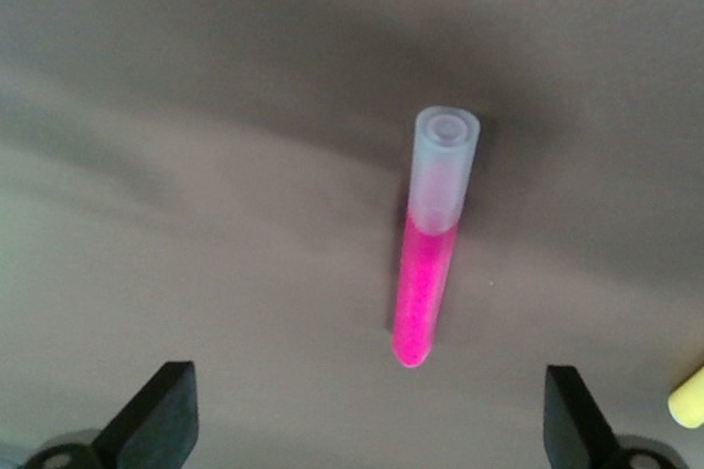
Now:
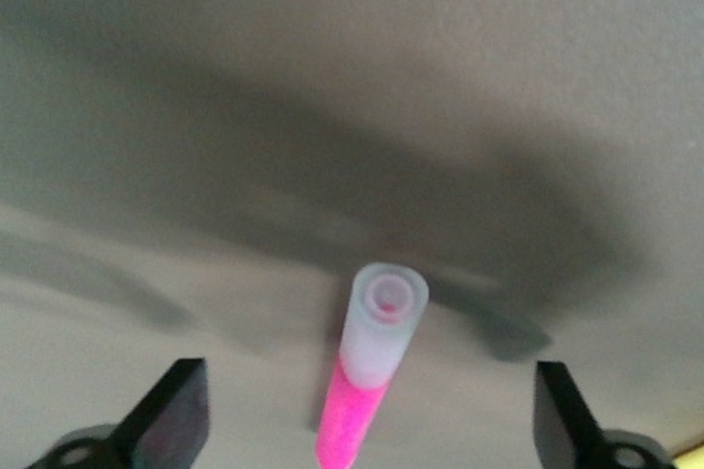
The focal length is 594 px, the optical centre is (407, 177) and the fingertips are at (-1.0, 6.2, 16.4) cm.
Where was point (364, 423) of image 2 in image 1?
[436, 287]
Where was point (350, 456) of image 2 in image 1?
[426, 338]
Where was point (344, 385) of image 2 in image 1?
[414, 238]
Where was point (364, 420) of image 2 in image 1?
[436, 282]
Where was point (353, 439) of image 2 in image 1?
[427, 310]
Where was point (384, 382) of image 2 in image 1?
[450, 225]
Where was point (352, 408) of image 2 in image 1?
[423, 263]
